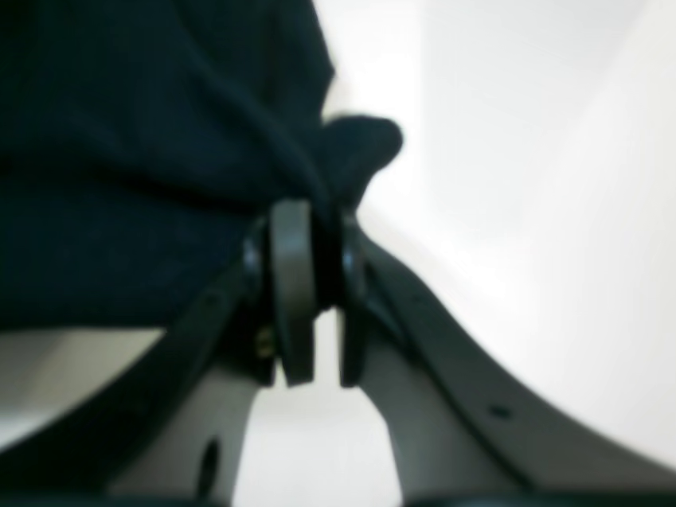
At what distance from the camera does point (385,35) appear, in cm?
25.2
Guess how far point (597,241) is from the lens. Give it in cm.
28.4
Say whether point (437,196) is located less than 50 centimetres from the camera that shot this. Answer yes or no.
Yes.
Distance of point (493,298) from the lens, in cm?
26.4
How far away does point (384,195) sit from the point where this was shot, in cm?
24.9
How far does point (584,384) lie from the point of view of this shot, in cm?
27.9
Depth reading at point (533,257), in cm?
27.1
